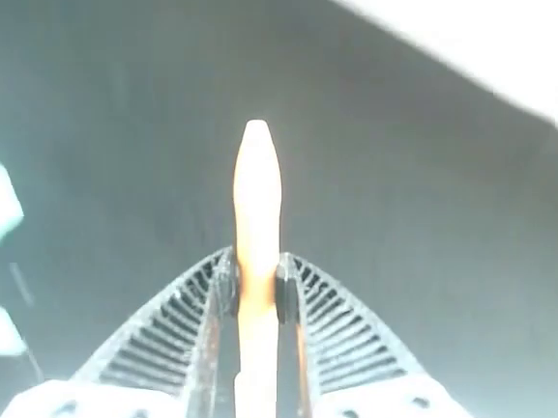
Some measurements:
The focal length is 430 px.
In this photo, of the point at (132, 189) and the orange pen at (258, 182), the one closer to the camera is the orange pen at (258, 182).
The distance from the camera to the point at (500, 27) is 40.1 cm.
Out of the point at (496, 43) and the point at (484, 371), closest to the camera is the point at (484, 371).
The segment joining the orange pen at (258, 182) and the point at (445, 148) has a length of 31.6 cm.
